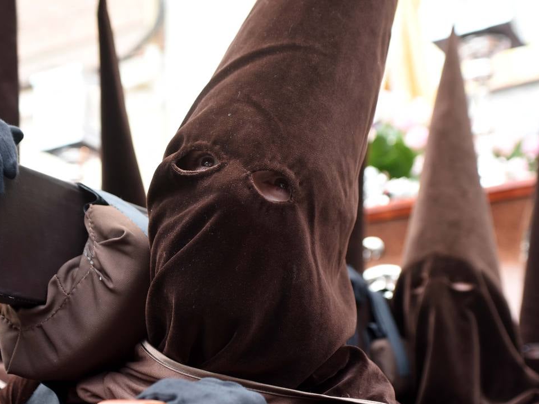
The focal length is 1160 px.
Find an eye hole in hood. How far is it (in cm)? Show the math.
Pixel: (196, 161)
Opposite edges: (174, 163), (217, 159)
Size in the image = √((217 - 174)² + (163 - 159)²) = 43 px
Physical size ≈ 4.4 cm
Distance = focal length · physical size / size in the image = 1160 · 4.4 / 43 = 118.7 cm
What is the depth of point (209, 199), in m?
1.142
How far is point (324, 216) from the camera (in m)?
1.172
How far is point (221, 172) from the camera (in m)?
1.150
